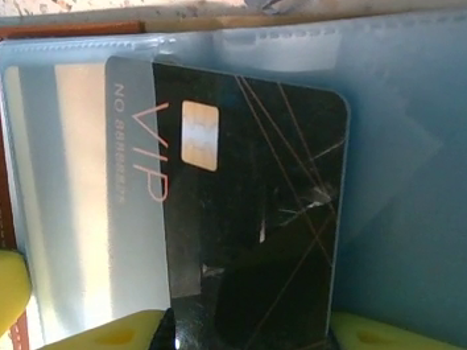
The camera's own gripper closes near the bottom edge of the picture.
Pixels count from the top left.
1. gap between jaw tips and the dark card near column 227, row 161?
The fingertips are 0.032 metres from the dark card near column 227, row 161.
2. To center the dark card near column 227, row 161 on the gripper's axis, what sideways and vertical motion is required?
Aligning the claw with the dark card near column 227, row 161 in the tool frame takes 0.003 metres left and 0.031 metres up.
